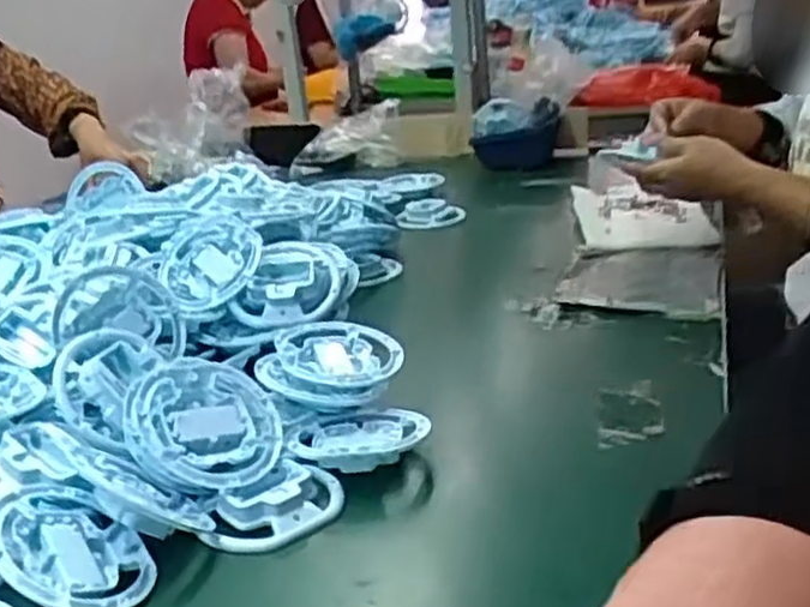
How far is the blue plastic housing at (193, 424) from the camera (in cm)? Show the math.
Edges: (121, 424), (282, 424)
Actual size ≈ 11.4 cm
Apparent size = 282 − 121 = 161 px
Focal length ≈ 880 px
Depth = focal length × actual size ÷ apparent size = 880 × 11.4 ÷ 161 = 62.3 cm
